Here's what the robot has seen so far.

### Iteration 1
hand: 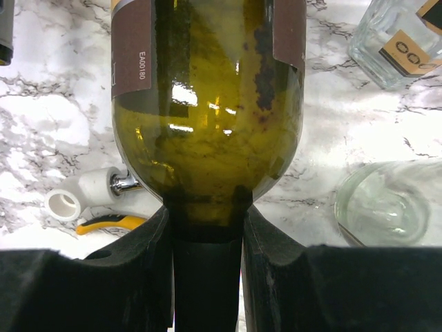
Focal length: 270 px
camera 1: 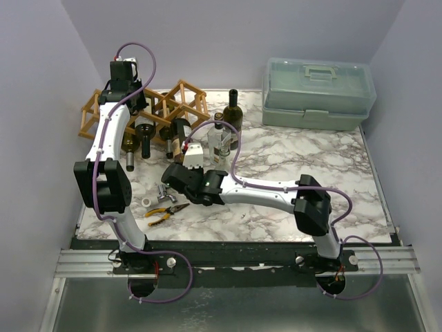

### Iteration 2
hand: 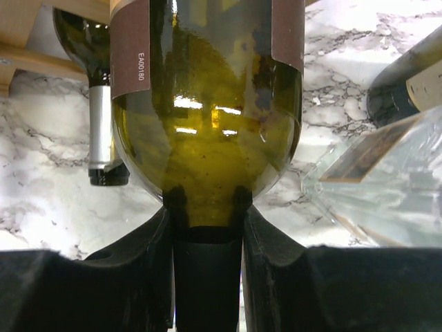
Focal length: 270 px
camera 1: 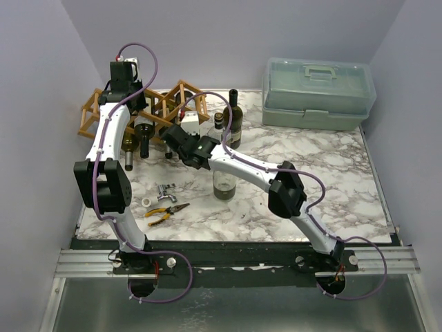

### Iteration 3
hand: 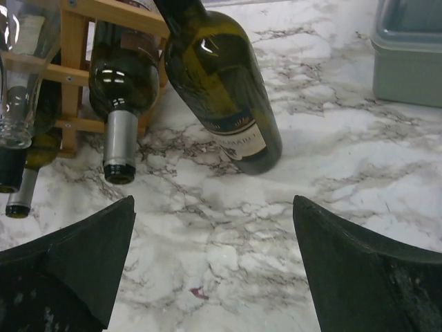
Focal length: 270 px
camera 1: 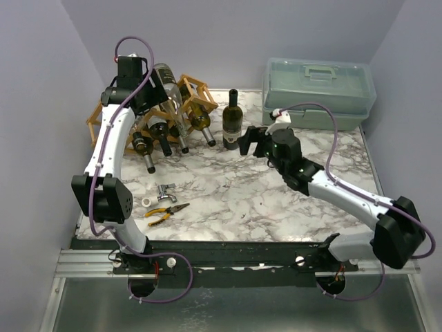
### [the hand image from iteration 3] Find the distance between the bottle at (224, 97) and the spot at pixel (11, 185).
Just about 26.2cm.

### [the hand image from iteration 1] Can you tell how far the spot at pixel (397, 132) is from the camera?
About 23.8cm.

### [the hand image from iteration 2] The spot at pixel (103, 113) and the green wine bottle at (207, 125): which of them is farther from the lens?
It's the spot at pixel (103, 113).

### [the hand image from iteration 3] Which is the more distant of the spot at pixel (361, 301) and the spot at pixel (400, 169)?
Farther: the spot at pixel (400, 169)

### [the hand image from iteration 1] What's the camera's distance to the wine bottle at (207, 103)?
The wine bottle at (207, 103) sits about 9.3cm away.

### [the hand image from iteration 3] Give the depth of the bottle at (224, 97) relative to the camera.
Depth: 22.0cm.

